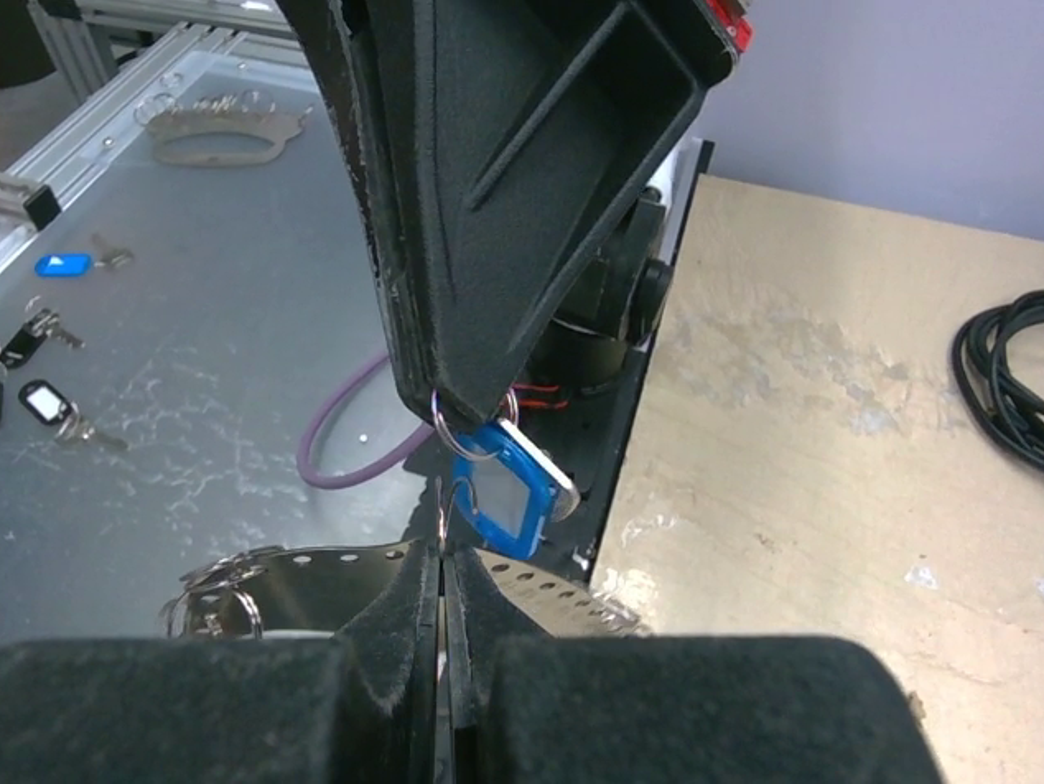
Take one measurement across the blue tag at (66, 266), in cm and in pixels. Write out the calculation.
Real size ≈ 4.8 cm
Edge pixels: (35, 266), (93, 266)
Size in the image = 93 - 35 = 58 px
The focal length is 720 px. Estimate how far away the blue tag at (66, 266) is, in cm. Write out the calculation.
Depth = focal length * real size / size in the image = 720 * 4.8 / 58 = 59.6 cm
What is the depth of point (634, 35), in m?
0.134
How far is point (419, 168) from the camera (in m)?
0.118
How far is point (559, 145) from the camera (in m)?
0.136
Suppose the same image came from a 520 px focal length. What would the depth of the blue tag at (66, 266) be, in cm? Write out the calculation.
Depth = focal length * real size / size in the image = 520 * 4.8 / 58 = 43.0 cm
